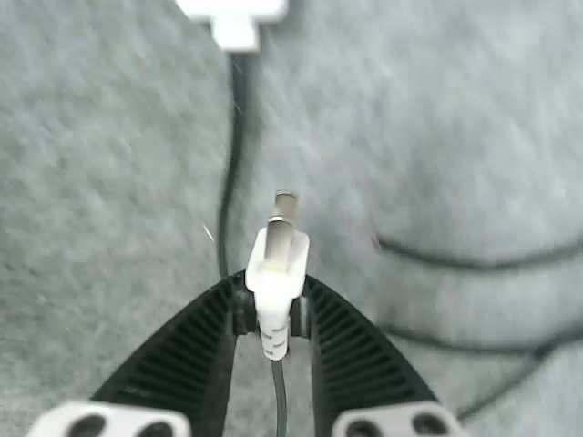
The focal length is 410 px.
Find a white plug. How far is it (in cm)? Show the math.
Pixel: (278, 259)
Endpoints: (246, 268), (303, 282)
Apparent size = √((303 - 246)² + (282 - 268)²) = 59 px
Physical size ≈ 1.7 cm
Distance = focal length · physical size / apparent size = 410 · 1.7 / 59 = 11.8 cm
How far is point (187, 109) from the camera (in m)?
0.133
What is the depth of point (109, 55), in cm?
12.3
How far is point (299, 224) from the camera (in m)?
0.159
